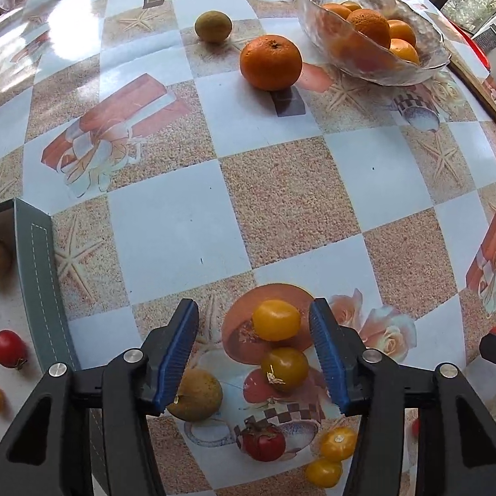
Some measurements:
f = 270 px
Supposing the image were spun a quarter turn four times, would the yellow tomato at (x=274, y=319) lie to the right or left of the brown round fruit at (x=199, y=393)?
[a] left
[b] right
[b] right
From the viewpoint of someone standing in front of the camera but facing away from the lens, on which side, right or left, does the yellow tomato at (x=274, y=319) sit relative to the brown round fruit at (x=199, y=393)?
[a] left
[b] right
[b] right
